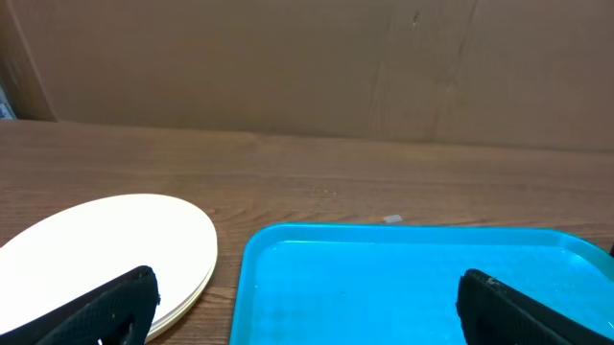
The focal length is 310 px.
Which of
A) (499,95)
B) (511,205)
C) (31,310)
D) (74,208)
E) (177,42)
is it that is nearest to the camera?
(31,310)

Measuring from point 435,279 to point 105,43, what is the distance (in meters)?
0.640

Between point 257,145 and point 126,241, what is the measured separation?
286mm

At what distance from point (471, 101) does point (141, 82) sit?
2.079ft

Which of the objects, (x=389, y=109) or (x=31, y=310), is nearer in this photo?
(x=31, y=310)

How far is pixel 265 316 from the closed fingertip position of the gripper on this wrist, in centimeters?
19.5

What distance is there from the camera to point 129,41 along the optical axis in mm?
546

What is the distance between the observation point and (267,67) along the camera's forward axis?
0.562m

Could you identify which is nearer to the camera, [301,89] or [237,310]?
[237,310]

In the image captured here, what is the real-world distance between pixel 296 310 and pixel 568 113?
2.259 ft

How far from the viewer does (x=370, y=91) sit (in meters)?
0.586

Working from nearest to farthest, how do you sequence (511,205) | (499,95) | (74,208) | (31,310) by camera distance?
(31,310)
(74,208)
(511,205)
(499,95)

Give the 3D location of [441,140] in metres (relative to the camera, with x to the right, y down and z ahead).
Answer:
(0.278, -0.069, 0.648)

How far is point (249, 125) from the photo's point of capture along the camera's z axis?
0.624 metres

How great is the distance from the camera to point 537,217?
1.432 ft

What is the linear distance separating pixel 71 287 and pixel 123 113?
0.442 metres

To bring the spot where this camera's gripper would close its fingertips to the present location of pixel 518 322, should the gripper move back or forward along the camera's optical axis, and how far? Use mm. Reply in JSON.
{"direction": "back", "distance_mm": 26}

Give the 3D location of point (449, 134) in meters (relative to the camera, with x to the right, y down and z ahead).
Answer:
(0.291, -0.080, 0.641)

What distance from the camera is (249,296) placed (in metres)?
0.277

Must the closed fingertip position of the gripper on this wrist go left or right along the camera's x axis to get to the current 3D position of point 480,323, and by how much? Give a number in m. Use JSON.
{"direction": "right", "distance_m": 0.048}

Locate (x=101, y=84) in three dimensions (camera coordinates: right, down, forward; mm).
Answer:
(-396, -170, 589)

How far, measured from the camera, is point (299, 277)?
12.05 inches

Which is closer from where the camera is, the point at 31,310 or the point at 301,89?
the point at 31,310

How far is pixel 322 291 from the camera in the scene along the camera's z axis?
11.55 inches

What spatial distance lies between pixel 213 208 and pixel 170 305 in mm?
149

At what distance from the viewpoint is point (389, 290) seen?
11.86 inches

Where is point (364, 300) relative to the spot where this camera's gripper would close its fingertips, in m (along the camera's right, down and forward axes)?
(0.053, 0.084, 0.193)
